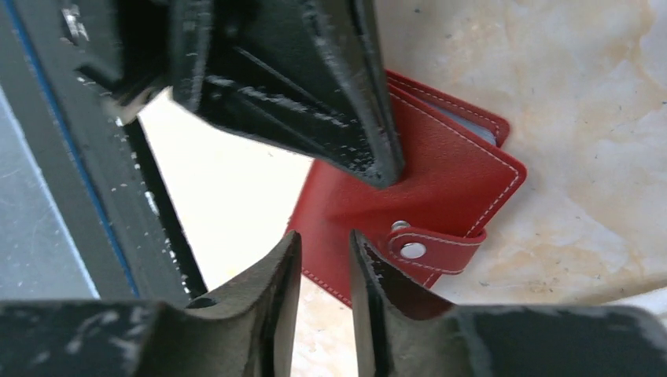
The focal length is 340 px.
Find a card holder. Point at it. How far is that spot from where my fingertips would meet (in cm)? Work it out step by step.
Where the fingertips would meet: at (324, 237), depth ~ 14.9 cm
Card holder: at (422, 217), depth ~ 14.4 cm
Forward = object depth - fingertip depth = 14.4 - 14.9 = -0.5 cm
Right of the fingertips ~ 4.2 cm
Down from the fingertips ~ -0.9 cm
Distance = sqrt(forward**2 + right**2 + down**2) = sqrt((-0.5)**2 + 4.2**2 + (-0.9)**2) = 4.3 cm
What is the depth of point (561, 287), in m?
0.146
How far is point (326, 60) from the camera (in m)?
0.091
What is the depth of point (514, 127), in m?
0.136
